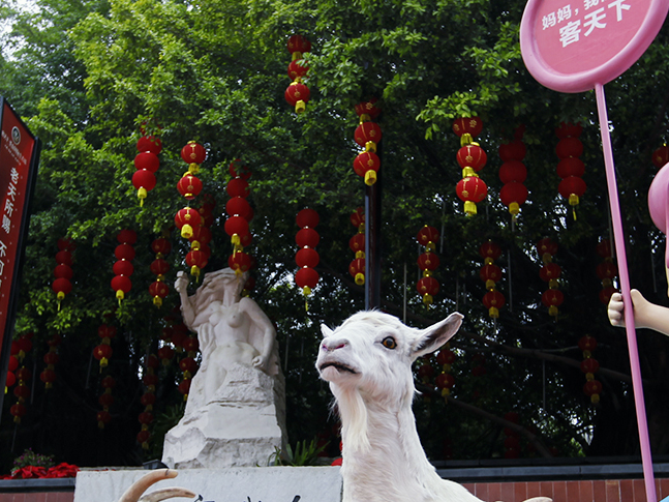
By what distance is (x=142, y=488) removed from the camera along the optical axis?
2868mm

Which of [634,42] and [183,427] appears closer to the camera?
[634,42]

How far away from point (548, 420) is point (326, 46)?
7.91 meters

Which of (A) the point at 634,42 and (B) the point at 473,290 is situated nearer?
(A) the point at 634,42

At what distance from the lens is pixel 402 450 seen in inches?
132

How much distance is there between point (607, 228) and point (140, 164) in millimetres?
5008

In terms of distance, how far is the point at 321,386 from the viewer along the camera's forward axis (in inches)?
592

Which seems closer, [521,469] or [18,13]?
[521,469]

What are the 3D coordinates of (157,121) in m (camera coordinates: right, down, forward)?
(-1.77, -1.26, 10.96)

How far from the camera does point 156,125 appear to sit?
10979 mm

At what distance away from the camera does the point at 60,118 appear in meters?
12.9

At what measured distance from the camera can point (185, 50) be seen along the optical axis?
37.0 feet

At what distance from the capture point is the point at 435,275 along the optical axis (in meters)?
11.3

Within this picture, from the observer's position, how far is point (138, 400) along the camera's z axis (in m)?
15.7

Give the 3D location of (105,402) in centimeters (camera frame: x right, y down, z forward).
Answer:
(-305, 202, 1419)

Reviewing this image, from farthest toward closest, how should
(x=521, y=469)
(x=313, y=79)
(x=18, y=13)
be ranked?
1. (x=18, y=13)
2. (x=313, y=79)
3. (x=521, y=469)

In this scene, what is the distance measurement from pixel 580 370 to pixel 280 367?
4267mm

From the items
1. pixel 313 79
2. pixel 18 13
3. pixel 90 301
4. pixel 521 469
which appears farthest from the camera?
pixel 18 13

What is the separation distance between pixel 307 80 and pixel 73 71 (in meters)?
5.79

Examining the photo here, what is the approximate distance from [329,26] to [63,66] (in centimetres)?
582

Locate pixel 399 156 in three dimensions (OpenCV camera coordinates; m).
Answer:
(0.67, -0.95, 11.34)

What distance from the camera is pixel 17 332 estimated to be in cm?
1362

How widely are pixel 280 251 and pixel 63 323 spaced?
9.20 ft
